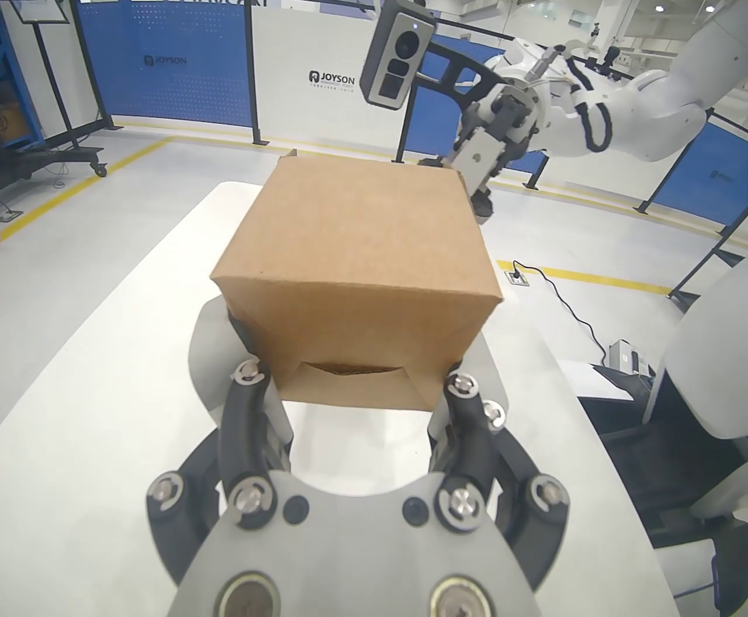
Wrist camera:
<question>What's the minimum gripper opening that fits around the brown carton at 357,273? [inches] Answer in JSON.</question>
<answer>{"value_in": 3.1}</answer>
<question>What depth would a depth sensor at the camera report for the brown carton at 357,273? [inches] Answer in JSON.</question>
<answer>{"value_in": 3.0}</answer>
